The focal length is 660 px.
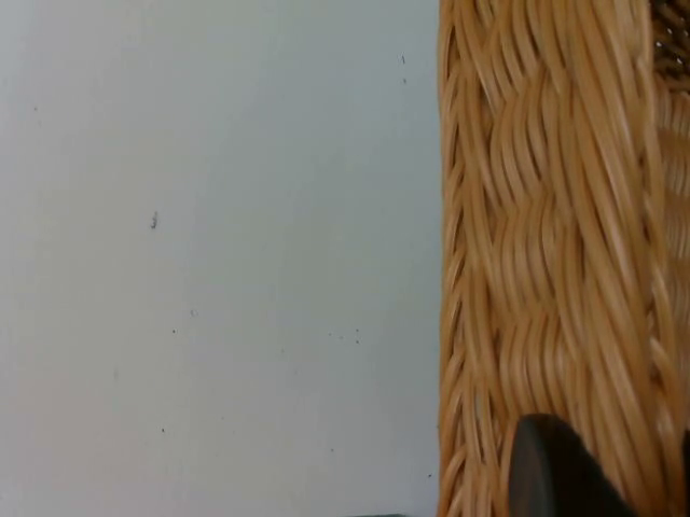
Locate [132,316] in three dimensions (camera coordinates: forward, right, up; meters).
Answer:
(0.245, -0.080, -0.017)

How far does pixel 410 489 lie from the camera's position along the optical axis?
0.309 meters

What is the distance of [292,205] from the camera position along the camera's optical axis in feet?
0.957

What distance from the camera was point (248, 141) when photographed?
0.283 m

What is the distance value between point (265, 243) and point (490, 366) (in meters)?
0.173

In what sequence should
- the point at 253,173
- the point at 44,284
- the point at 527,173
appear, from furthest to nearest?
the point at 253,173 > the point at 44,284 > the point at 527,173

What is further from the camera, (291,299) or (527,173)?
(291,299)

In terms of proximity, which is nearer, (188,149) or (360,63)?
(188,149)

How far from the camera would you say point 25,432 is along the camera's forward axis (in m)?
0.221

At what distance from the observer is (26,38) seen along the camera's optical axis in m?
0.236

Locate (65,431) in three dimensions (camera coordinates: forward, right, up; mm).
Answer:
(228, -97, -55)

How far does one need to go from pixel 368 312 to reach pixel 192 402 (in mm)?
92

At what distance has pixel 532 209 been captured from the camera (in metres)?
0.123

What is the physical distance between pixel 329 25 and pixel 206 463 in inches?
8.06

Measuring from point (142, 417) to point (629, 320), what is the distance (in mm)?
190

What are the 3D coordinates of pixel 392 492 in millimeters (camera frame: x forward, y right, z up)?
(303, 20, -102)

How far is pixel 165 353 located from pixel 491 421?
161mm

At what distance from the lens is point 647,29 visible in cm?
11.2

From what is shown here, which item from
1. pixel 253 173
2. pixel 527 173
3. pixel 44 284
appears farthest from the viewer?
pixel 253 173

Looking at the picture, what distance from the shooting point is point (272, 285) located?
0.921ft

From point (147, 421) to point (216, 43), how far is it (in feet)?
0.512

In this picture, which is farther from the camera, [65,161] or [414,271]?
[414,271]

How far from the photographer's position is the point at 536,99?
126 millimetres
